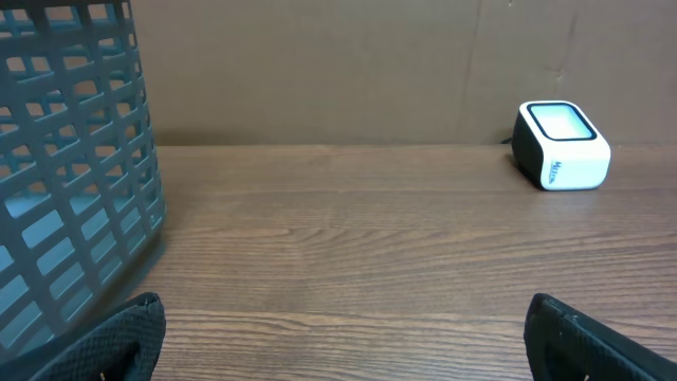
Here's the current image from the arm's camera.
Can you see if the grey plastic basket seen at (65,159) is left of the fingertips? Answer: yes
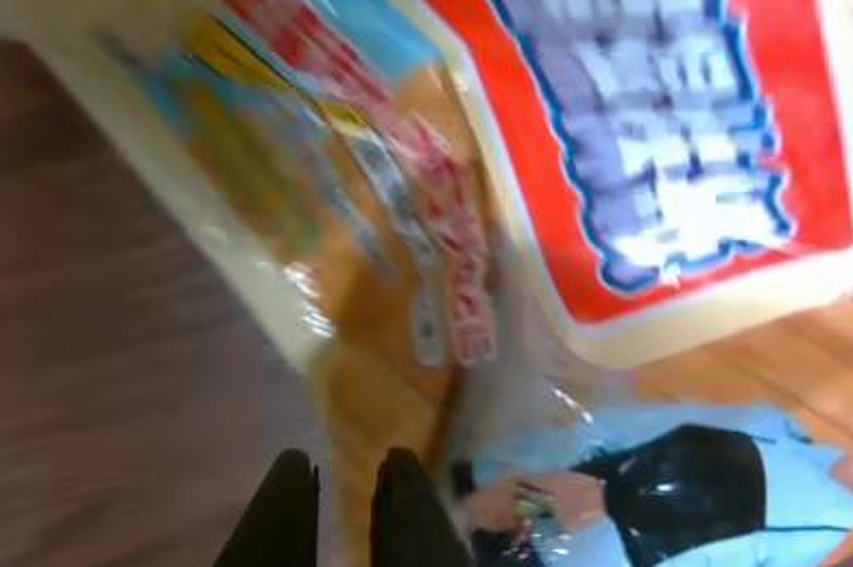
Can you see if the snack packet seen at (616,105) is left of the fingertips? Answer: no
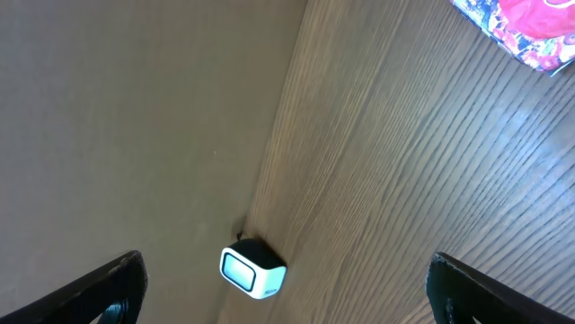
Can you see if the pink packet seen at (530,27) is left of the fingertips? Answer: no
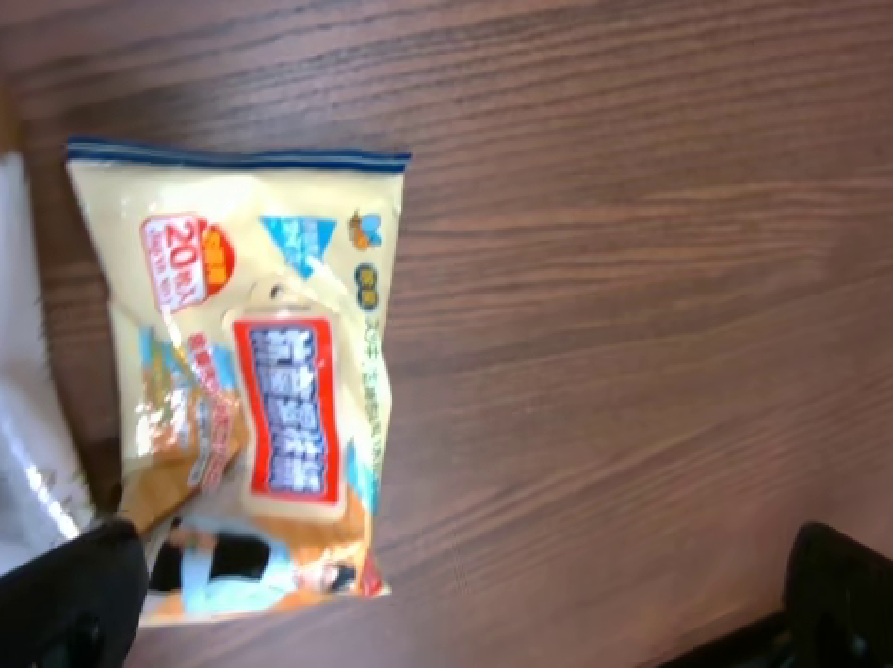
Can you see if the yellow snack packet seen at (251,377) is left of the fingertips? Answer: yes
